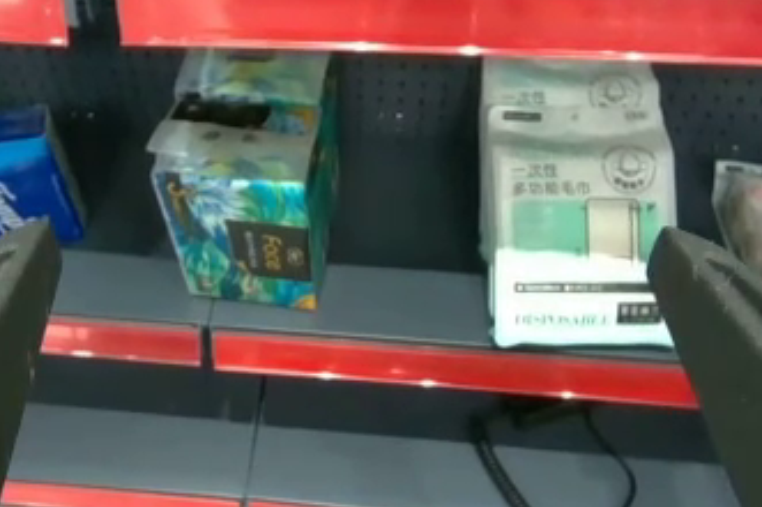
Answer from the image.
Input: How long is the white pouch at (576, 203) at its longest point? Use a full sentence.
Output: The object referred to as the white pouch at (576, 203) is roughly 239 millimeters long.
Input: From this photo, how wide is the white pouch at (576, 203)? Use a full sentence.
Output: The breadth of the white pouch at (576, 203) is about 165 millimeters.
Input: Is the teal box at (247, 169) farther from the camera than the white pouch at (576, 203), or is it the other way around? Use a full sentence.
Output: Of the teal box at (247, 169) and the white pouch at (576, 203), the more distant from the viewpoint is the white pouch.
